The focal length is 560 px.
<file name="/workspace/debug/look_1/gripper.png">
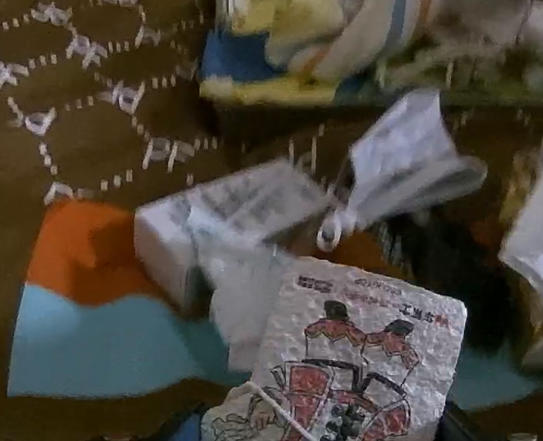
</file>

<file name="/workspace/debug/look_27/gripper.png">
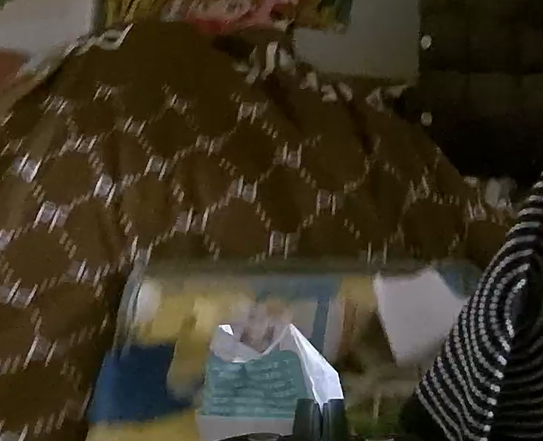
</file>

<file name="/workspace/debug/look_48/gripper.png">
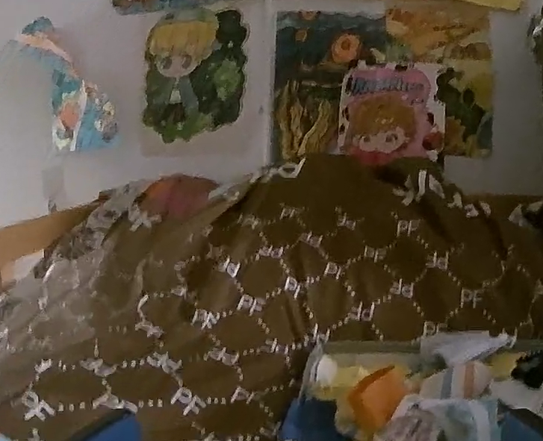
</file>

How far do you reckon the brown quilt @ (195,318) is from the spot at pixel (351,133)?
roughly 75.7 centimetres
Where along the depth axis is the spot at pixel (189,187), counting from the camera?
Roughly 125.7 centimetres.
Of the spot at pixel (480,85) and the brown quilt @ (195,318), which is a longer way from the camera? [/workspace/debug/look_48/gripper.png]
The spot at pixel (480,85), I'd say.
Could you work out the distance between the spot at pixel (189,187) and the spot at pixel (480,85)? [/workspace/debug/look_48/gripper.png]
It's about 72.6 centimetres.
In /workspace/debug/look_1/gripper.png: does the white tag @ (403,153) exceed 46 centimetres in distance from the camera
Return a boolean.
false
